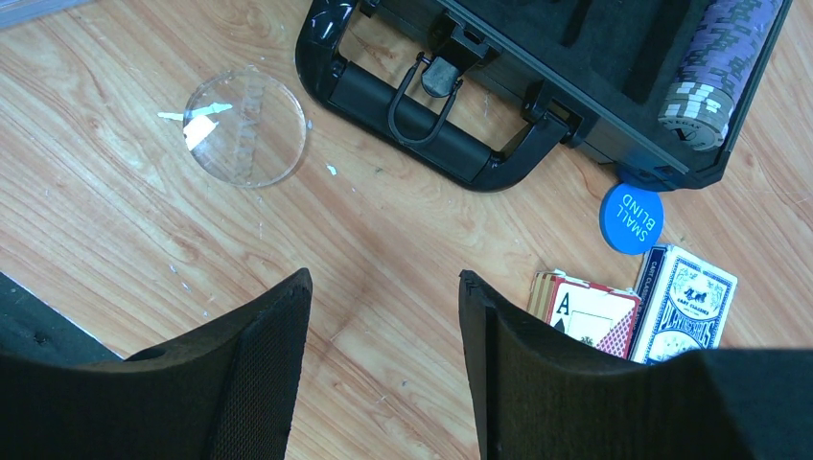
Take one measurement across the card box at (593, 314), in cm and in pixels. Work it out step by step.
Real size ≈ 7.0 cm
Edges: (529, 295), (634, 327)
Size in pixels = sqrt((634 - 529)^2 + (327 - 295)^2) = 110 px
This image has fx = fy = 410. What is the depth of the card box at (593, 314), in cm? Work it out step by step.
Depth = focal length * real size / size in pixels = 410 * 7.0 / 110 = 26.1 cm
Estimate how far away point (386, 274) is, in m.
0.23
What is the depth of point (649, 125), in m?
0.22
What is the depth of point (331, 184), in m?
0.22
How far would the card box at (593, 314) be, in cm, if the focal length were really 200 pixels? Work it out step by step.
Depth = focal length * real size / size in pixels = 200 * 7.0 / 110 = 12.7 cm
